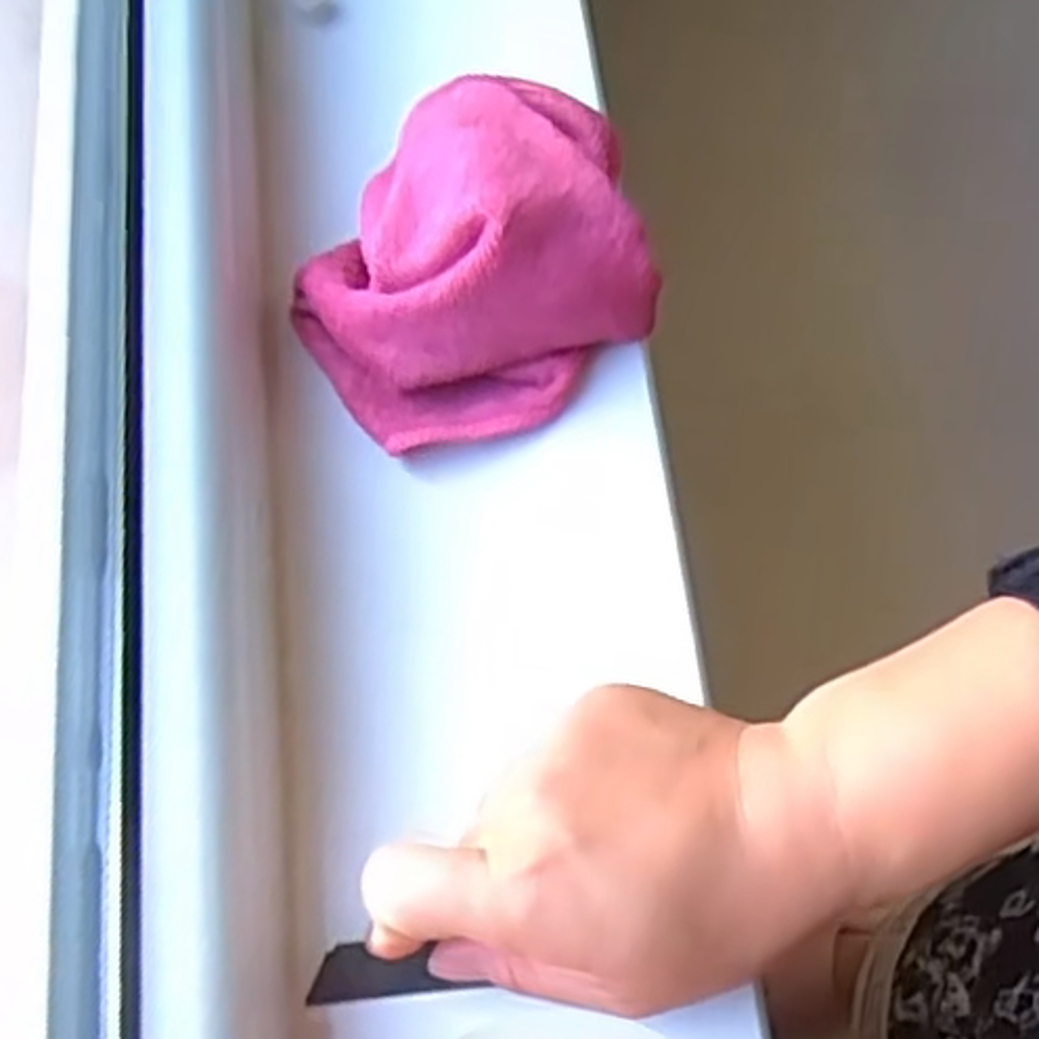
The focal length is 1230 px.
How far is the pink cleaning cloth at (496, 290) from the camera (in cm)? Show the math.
Endpoints: (474, 75), (474, 443)
Physical size ≈ 11.9 cm
Size in the image = 443 - 75 = 368 px
Depth = focal length · physical size / size in the image = 1230 · 11.9 / 368 = 39.8 cm
